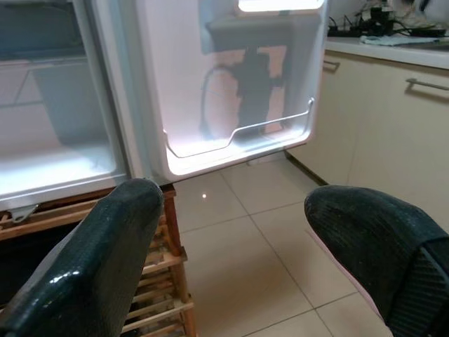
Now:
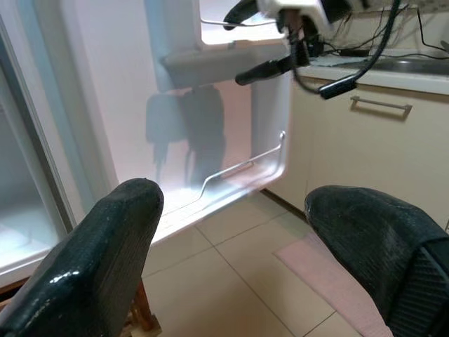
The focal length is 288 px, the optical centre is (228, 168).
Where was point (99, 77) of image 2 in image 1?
[156, 36]
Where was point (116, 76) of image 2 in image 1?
[168, 36]
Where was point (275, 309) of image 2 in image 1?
[297, 278]
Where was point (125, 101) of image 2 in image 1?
[174, 57]
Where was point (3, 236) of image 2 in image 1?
[79, 161]
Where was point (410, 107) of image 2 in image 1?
out of view
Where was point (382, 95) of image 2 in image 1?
[442, 80]
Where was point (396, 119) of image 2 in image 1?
out of view
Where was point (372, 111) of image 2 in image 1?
[429, 98]
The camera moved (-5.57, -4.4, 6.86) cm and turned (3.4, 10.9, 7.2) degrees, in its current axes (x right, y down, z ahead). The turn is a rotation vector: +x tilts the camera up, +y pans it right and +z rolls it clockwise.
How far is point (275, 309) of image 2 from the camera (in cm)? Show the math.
Same point in image 1: (297, 278)
Lens distortion: small
With the camera's turn undone = (297, 278) rotated by (-3.4, -10.9, -7.2) degrees = (256, 288)
Parallax in y = 288 - 309 = -21 px
Pixels from centre = 288 - 168 = 120 px
Depth = (focal length * move down - pixels from centre * move ahead) / parallax = (288 * (-4.4) - 120 * 6.86) / (-21) = (-1267.2 - 823.2) / (-21) = -2090.4 / (-21) = 99.5 cm
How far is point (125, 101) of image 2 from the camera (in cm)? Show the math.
Same point in image 1: (174, 57)
Lens distortion: small
With the camera's turn undone = (174, 57) rotated by (-3.4, -10.9, -7.2) degrees = (103, 82)
Parallax in x = 103 - 125 = -22 px
Pixels from centre = 103 - 228 = -125 px
Depth = (focal length * move right - pixels from centre * move ahead) / parallax = (288 * (-5.57) - (-125) * 6.86) / (-22) = (-1604.16 - (-857.5)) / (-22) = -746.66 / (-22) = 33.9 cm
